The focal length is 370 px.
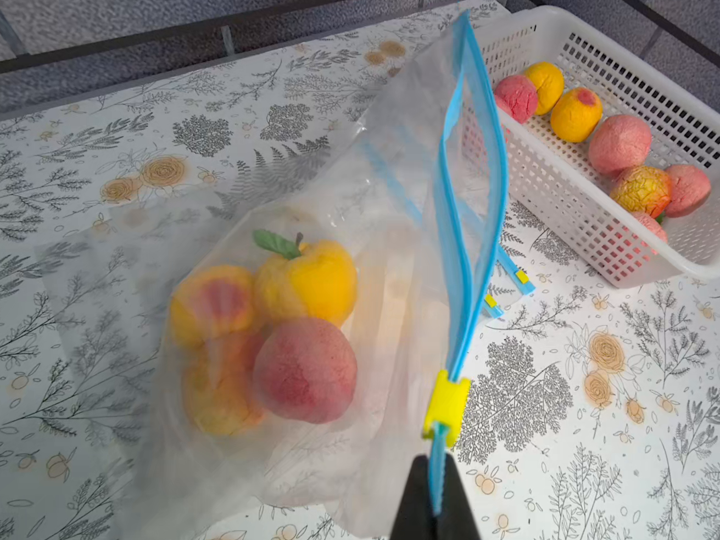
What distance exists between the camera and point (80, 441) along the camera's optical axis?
0.990ft

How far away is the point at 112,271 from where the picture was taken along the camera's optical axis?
0.365 metres

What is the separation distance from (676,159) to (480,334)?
14.42 inches

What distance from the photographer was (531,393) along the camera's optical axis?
32.0cm

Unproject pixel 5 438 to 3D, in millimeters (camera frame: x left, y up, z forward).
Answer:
(234, -106, 302)

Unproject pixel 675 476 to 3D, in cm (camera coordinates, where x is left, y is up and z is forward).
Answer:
(-28.0, -17.3, 28.8)

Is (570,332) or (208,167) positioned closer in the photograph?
(570,332)

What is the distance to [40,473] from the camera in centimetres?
29.3

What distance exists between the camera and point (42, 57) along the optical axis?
0.451m

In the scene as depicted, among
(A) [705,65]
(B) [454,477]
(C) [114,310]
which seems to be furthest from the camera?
(A) [705,65]

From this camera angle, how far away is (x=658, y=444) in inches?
11.78

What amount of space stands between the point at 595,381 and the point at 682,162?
1.039 feet

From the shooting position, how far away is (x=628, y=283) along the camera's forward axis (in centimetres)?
34.9

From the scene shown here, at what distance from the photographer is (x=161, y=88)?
1.572 ft

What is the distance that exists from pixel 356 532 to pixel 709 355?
39.4 cm

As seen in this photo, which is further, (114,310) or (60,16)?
(60,16)

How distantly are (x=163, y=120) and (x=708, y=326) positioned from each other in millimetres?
652
